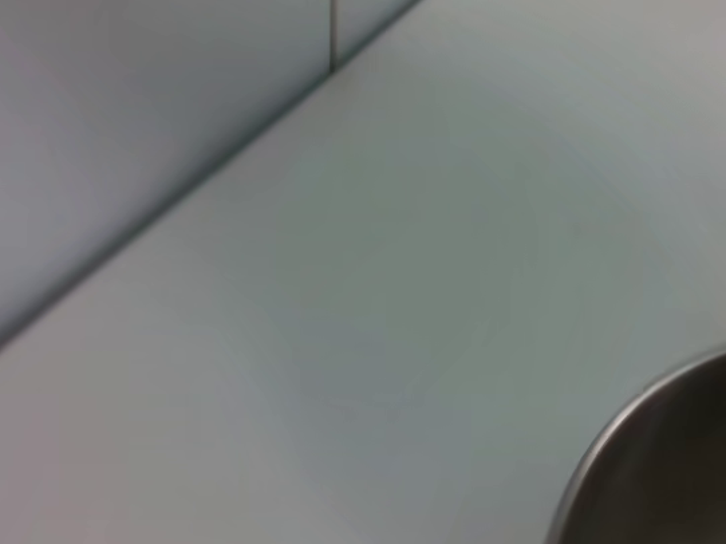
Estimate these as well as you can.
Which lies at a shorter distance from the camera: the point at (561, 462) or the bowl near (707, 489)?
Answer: The bowl near (707, 489) is nearer.
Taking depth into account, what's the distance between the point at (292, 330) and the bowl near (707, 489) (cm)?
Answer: Just about 16.9 centimetres.
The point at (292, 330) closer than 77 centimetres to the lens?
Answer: Yep.
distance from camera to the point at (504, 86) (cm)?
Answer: Close to 44.4 centimetres.
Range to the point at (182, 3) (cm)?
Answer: Maybe 35.6 centimetres.
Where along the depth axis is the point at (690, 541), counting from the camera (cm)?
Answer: The depth is 25.7 centimetres.
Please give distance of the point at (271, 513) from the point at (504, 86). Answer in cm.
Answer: Just about 26.5 centimetres.
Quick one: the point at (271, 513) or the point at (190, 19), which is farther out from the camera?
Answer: The more distant is the point at (190, 19).
